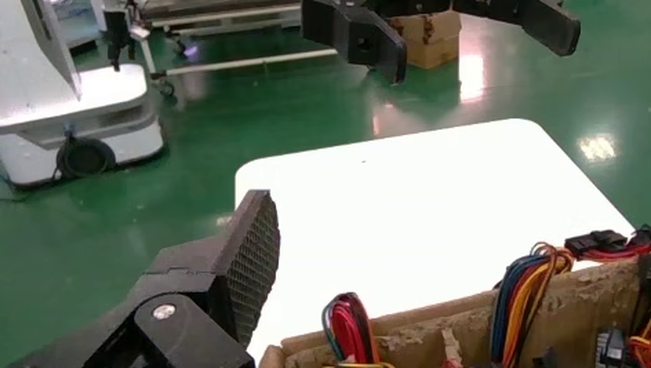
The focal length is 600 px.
depth reading for the spot at x=40, y=163 - 2.21 m
larger camera distance the spot at x=563, y=179 or the spot at x=200, y=185 - the spot at x=200, y=185
deeper of the spot at x=32, y=258 and the spot at x=119, y=179 - the spot at x=119, y=179
the spot at x=53, y=113 ↔ the spot at x=119, y=179 distance - 0.33 m
the spot at x=53, y=113 depth from viewpoint - 2.05 m
the spot at x=39, y=47 z-depth - 1.92 m
the spot at x=32, y=258 distance from the spot at x=563, y=179 - 1.63 m
Euclidean distance the spot at x=40, y=163 to the spot at x=39, y=47 - 0.45 m
